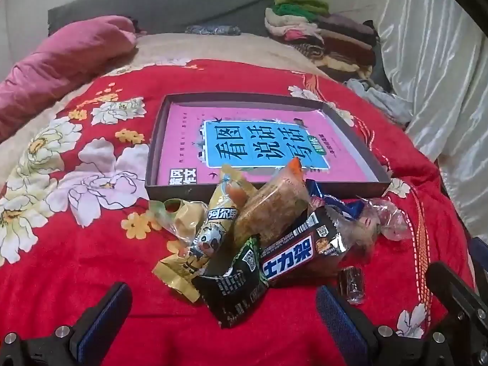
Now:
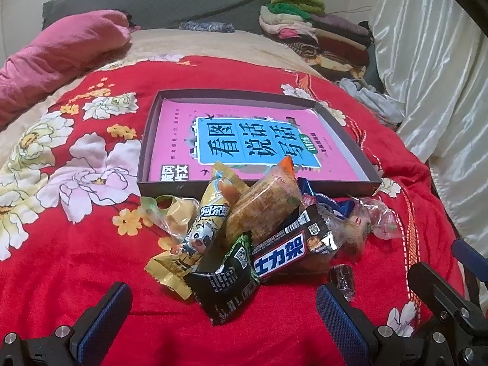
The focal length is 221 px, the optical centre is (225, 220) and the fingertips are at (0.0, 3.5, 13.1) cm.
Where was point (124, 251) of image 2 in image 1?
[132, 254]
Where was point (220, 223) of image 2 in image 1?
[228, 226]
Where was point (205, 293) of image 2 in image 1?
[213, 296]
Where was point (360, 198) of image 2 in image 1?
[369, 199]
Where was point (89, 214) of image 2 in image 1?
[98, 218]
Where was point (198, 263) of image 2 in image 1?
[206, 266]
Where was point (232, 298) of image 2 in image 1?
[240, 301]
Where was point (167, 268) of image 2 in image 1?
[175, 271]
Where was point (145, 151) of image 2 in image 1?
[153, 155]
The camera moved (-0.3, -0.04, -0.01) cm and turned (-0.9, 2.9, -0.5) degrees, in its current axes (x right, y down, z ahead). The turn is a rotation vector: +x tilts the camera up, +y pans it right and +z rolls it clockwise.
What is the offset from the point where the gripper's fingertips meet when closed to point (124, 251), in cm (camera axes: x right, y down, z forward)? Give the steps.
Match in image 1: (132, 254)
Lens distortion: small
Without the rotation = (132, 254) rotated by (0.9, -2.9, 0.5) degrees = (118, 250)
Disparity in x = 118 - 124 = -6 px, too small to triangulate
Estimated depth ≈ 17.5 cm
Right of the camera ≈ -8.8 cm
Down from the camera ≈ 2.7 cm
From the fingertips = (right, down, depth) - fingertips = (-8.8, 2.7, 17.5) - (0.0, 3.5, 13.1) = (-8.8, -0.8, 4.4) cm
Would the fingertips close on that exact spot? no
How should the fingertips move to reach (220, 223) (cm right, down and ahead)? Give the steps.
Match in image 1: (228, 226)
Lens distortion: small
Without the rotation = (228, 226) rotated by (0.9, -2.9, 0.5) degrees = (217, 223)
Disparity in x = 217 - 220 = -3 px, too small to triangulate
Estimated depth ≈ 17.2 cm
Right of the camera = (x - centre x) * depth / focal length = (220 - 225) * 17.2 / 221 = -0.4 cm
Down from the camera = (y - centre y) * depth / focal length = (223 - 220) * 17.2 / 221 = 0.2 cm
From the fingertips = (right, down, depth) - fingertips = (-0.4, 0.2, 17.2) - (0.0, 3.5, 13.1) = (-0.4, -3.3, 4.1) cm
Would the fingertips close on that exact spot? no
